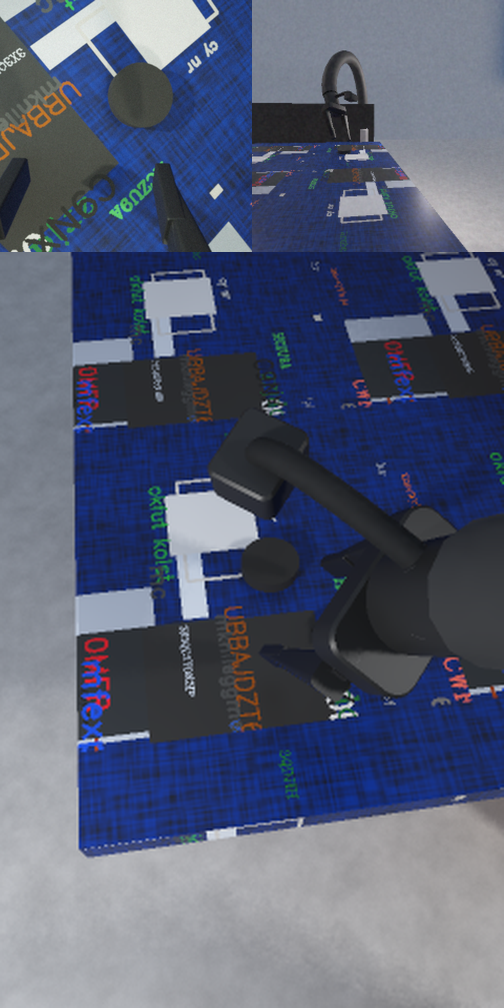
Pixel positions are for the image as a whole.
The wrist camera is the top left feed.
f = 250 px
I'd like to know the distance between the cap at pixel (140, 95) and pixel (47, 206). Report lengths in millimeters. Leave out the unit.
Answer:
96
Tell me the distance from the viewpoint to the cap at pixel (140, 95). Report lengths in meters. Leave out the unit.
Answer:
0.173
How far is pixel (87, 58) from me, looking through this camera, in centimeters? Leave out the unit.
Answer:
17.4
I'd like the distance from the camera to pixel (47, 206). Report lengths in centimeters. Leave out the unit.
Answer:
16.3
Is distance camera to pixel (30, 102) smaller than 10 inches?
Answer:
yes
